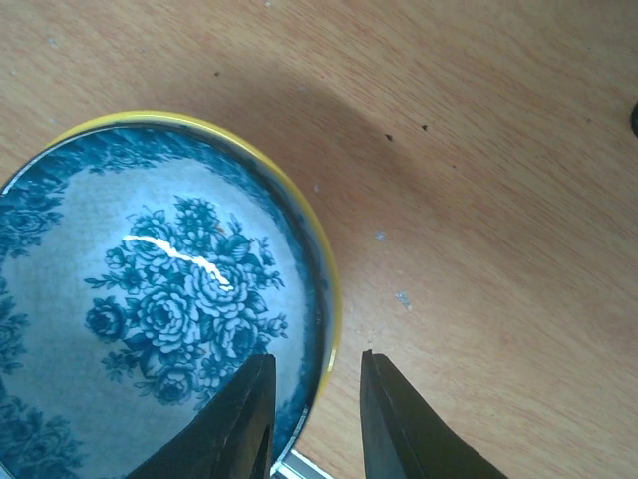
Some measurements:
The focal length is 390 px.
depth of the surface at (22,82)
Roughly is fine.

0.18 metres

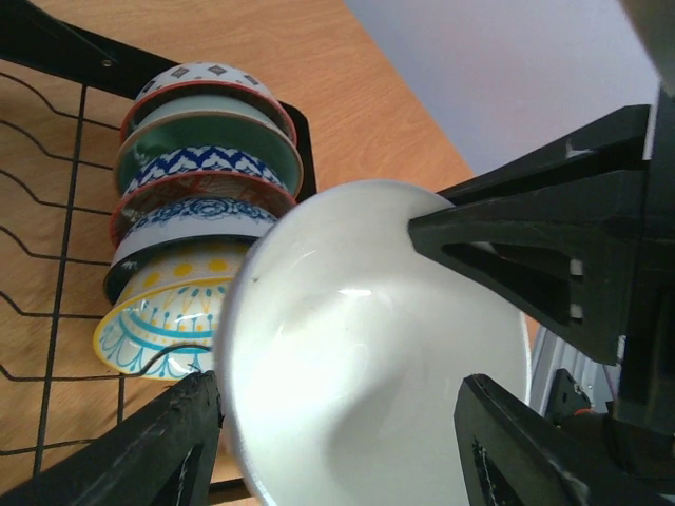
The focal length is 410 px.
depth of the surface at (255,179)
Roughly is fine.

0.23 metres

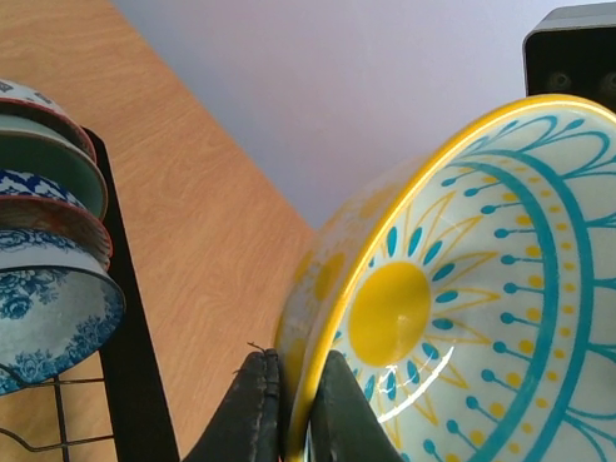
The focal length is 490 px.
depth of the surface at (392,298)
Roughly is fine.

0.15 metres

